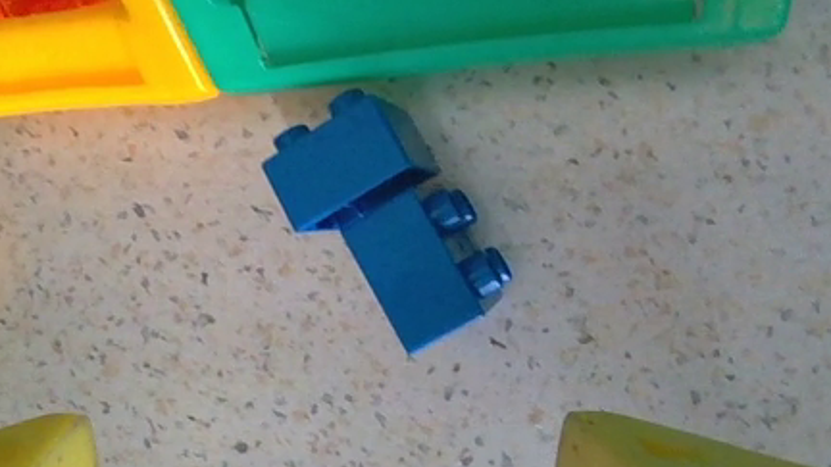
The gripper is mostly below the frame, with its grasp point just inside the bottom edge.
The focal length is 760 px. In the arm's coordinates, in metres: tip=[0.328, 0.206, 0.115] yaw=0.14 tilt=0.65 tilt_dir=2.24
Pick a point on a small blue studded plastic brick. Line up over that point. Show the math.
Small blue studded plastic brick: pixel (433, 281)
Going straight down, the gripper lands at: (471, 344)
Gap right in the picture ≈ -0.002 m
Gap up in the picture ≈ 0.016 m
Picture right, in the arm's axes = (cos(yaw), sin(yaw)) = (cos(0.14), sin(0.14)) = (0.990, 0.140)
Picture up, in the arm's axes = (-sin(yaw), cos(yaw)) = (-0.140, 0.990)
Move = gap right · picture right + gap up · picture up = -0.002 · (0.990, 0.140) + 0.016 · (-0.140, 0.990) = (-0.004, 0.016) m
New position = tip + move = (0.328, 0.206) + (-0.004, 0.016) = (0.324, 0.222) m
Distance to move = √((-0.004)² + 0.016²) = 0.016 m
Lined up before moving (within 0.02 m)? 0.016 < 0.02, so yes
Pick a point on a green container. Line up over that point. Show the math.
Green container: pixel (287, 6)
Going straight down, the gripper lands at: (471, 344)
Gap right in the picture ≈ -0.028 m
Gap up in the picture ≈ 0.076 m
Picture right, in the arm's axes = (cos(yaw), sin(yaw)) = (cos(0.14), sin(0.14)) = (0.990, 0.140)
Picture up, in the arm's axes = (-sin(yaw), cos(yaw)) = (-0.140, 0.990)
Move = gap right · picture right + gap up · picture up = -0.028 · (0.990, 0.140) + 0.076 · (-0.140, 0.990) = (-0.038, 0.071) m
New position = tip + move = (0.328, 0.206) + (-0.038, 0.071) = (0.290, 0.277) m
Distance to move = √((-0.038)² + 0.071²) = 0.081 m
Lined up before moving (within 0.02 m)? 0.081 ≥ 0.02, so no
